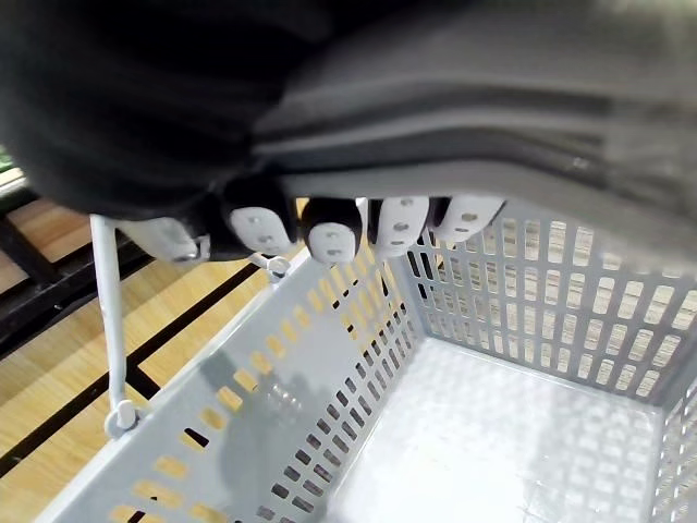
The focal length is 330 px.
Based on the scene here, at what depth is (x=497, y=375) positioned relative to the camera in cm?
31.1

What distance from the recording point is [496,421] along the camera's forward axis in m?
0.283

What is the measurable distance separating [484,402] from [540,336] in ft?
0.257

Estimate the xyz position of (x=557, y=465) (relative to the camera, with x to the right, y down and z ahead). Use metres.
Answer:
(0.166, 0.146, 0.250)

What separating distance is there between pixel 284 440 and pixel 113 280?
162 millimetres

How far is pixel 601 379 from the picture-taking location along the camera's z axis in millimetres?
268

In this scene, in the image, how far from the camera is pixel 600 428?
256 mm

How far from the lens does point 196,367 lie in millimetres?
168

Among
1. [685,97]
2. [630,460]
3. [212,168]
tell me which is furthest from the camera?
[630,460]

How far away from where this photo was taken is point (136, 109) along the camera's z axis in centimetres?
5.1

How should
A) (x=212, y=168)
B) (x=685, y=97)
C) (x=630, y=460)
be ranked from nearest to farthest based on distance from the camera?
1. (x=685, y=97)
2. (x=212, y=168)
3. (x=630, y=460)

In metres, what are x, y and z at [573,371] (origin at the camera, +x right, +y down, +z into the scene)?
(0.197, 0.081, 0.278)

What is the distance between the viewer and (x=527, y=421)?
0.275m

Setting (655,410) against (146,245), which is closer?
(146,245)

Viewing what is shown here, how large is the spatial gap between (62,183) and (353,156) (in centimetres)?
5.2

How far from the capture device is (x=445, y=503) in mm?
254

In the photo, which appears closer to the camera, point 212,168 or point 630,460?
point 212,168

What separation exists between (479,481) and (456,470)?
18 mm

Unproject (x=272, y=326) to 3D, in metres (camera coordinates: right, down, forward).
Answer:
(-0.042, 0.033, 0.206)

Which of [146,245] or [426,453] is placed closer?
[146,245]

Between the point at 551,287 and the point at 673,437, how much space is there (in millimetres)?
132

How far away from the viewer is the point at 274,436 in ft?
0.720

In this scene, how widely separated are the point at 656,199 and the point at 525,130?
2.3cm
